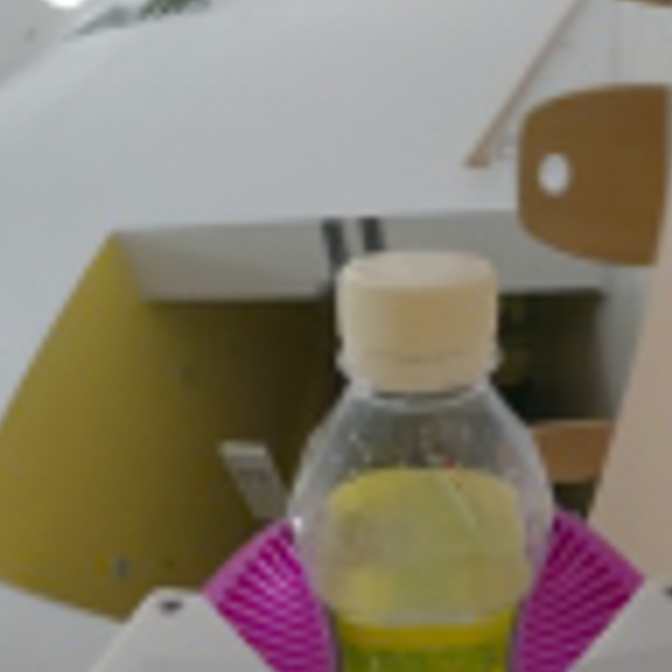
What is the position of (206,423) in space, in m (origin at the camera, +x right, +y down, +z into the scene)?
(-1.065, 0.723, 4.913)

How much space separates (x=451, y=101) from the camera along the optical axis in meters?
4.076

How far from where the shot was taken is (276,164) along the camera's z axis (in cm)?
391.7

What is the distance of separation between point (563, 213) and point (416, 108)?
3.342 metres

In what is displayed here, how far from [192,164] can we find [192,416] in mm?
1910

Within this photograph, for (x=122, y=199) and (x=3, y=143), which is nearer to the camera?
(x=122, y=199)

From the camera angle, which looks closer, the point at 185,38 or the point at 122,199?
the point at 122,199

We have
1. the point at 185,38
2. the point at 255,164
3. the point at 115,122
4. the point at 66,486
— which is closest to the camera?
the point at 66,486

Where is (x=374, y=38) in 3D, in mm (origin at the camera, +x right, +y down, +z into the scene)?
(297, -2699, 5130)

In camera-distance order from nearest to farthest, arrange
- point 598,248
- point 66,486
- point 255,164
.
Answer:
point 598,248
point 66,486
point 255,164

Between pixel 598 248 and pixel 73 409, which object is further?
pixel 73 409

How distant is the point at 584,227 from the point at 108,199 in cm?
373.4

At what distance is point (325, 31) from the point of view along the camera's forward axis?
18.077 ft

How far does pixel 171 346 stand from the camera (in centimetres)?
445.9

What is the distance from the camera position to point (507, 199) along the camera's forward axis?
10.707 feet

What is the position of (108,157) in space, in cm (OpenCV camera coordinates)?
(-185.5, -135.9, 452.1)

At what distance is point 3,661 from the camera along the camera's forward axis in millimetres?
1806

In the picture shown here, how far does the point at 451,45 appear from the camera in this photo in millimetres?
4726

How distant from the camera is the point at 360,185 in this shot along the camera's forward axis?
3605mm

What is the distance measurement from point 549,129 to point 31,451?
3.067 meters

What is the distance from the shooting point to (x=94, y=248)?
12.071 ft

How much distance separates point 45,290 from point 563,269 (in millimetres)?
3201

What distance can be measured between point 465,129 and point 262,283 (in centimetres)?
167.3
